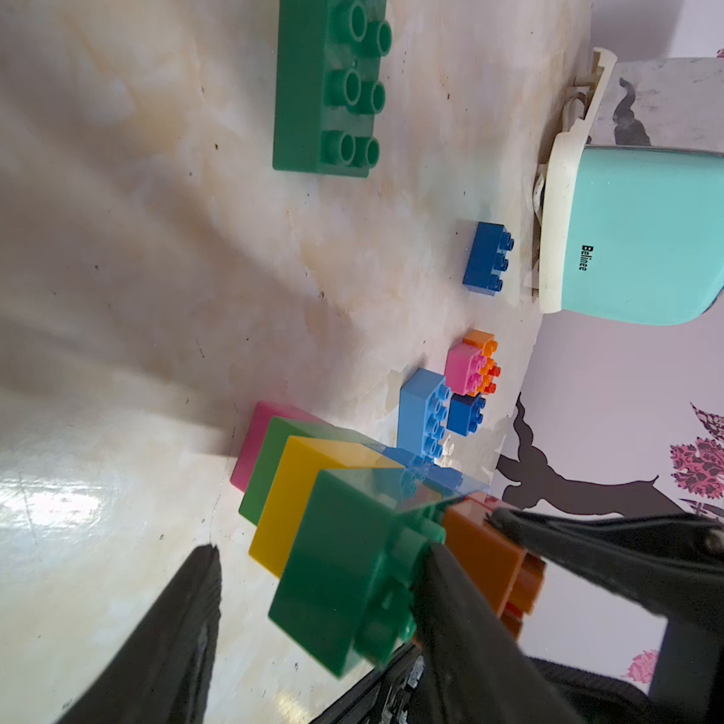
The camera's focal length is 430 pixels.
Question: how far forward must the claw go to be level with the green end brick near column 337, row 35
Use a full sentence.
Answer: The green end brick near column 337, row 35 lies ahead of the gripper tips, along the gripper axis, by 82 mm.

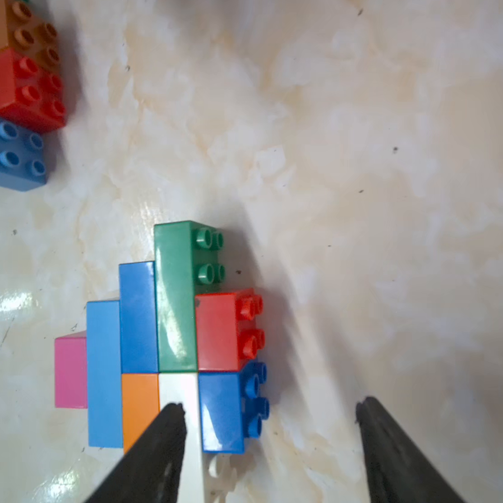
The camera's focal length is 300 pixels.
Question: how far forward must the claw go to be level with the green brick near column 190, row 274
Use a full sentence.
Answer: The green brick near column 190, row 274 lies ahead of the gripper tips, along the gripper axis, by 56 mm.

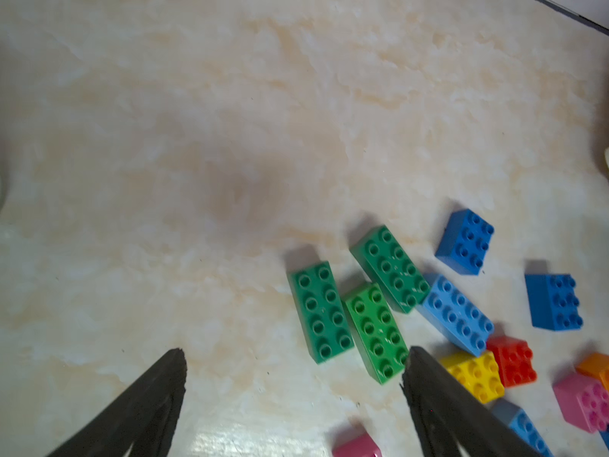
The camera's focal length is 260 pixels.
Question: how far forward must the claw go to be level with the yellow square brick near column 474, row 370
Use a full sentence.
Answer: The yellow square brick near column 474, row 370 lies ahead of the gripper tips, along the gripper axis, by 67 mm.

